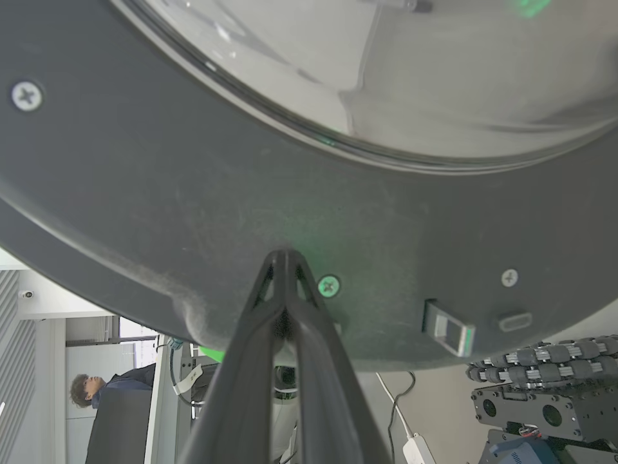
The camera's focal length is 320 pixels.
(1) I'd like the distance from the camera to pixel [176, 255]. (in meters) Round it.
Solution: 0.12 meters
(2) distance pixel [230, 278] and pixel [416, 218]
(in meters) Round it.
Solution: 0.08 meters
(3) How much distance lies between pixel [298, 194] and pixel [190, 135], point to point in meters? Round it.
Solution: 0.05 meters
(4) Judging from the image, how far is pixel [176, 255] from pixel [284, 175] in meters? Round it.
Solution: 0.05 meters
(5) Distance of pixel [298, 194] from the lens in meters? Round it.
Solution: 0.12 meters
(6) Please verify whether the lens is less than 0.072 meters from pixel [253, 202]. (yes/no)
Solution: No
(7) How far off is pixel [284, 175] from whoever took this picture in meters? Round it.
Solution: 0.12 meters
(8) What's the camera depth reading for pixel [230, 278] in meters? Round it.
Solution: 0.12 meters
